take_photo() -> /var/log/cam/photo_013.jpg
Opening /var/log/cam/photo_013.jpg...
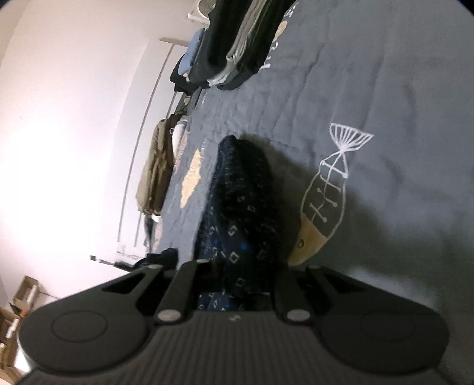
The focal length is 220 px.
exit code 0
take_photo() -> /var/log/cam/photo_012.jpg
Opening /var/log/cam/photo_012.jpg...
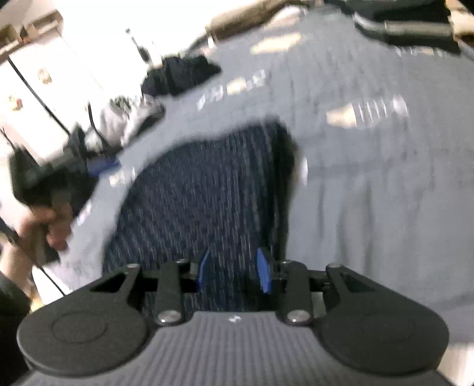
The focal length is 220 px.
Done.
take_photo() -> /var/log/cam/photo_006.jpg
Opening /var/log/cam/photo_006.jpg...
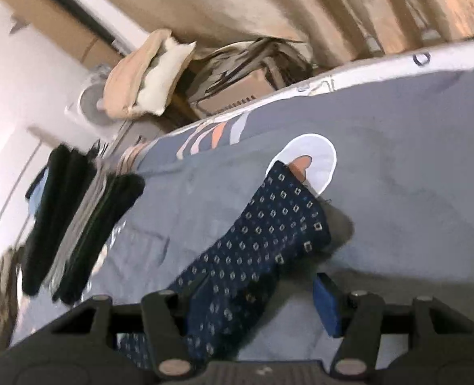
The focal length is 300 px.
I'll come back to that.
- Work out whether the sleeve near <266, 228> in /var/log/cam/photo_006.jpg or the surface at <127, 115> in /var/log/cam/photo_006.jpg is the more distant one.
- I think the surface at <127, 115> in /var/log/cam/photo_006.jpg.
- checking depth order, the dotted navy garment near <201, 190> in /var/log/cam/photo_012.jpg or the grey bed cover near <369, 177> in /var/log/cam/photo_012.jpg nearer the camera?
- Should be the grey bed cover.
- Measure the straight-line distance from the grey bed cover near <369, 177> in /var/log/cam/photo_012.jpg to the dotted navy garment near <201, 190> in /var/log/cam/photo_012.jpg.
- approx 20.1 cm
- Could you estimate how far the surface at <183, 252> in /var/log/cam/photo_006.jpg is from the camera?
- Somewhere near 27.7 cm.
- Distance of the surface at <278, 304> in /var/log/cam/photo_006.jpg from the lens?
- I'd say 15.9 cm.
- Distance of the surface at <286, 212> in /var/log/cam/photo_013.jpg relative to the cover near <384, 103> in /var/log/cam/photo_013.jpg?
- That's roughly 14.4 cm.
